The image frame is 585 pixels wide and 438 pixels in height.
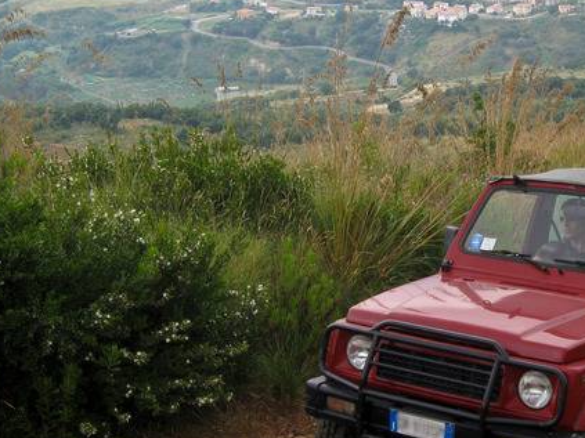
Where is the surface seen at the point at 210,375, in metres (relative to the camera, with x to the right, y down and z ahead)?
(-0.50, 0.96, 6.56)

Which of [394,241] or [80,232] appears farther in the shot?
[394,241]

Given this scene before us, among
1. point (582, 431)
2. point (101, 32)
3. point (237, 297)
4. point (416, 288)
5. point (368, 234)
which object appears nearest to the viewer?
point (582, 431)

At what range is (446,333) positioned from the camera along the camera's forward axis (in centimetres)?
474

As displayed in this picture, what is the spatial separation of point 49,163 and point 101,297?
284cm

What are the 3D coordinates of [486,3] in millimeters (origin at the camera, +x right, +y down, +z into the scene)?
(6805, -7590, 36530)

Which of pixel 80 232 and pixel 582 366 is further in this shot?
pixel 80 232

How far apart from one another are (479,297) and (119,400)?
2.14 metres

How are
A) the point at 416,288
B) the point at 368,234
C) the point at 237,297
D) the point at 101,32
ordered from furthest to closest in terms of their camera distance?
the point at 101,32
the point at 368,234
the point at 237,297
the point at 416,288

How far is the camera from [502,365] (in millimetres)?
4571

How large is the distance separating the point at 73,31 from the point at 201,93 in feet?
74.4

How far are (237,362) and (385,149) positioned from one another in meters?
2.95

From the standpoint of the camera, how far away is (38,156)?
27.4 ft

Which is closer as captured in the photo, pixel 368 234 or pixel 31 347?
pixel 31 347

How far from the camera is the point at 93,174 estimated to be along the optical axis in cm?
881

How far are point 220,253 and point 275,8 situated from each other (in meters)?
27.7

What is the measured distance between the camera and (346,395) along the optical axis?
16.3 feet

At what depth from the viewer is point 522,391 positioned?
4.57m

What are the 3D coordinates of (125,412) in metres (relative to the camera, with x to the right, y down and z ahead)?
(-0.95, 1.10, 6.12)

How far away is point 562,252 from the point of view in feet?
18.3

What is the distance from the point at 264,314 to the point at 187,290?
89 cm

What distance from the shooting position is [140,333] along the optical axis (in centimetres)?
624

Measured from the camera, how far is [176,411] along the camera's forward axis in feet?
20.2
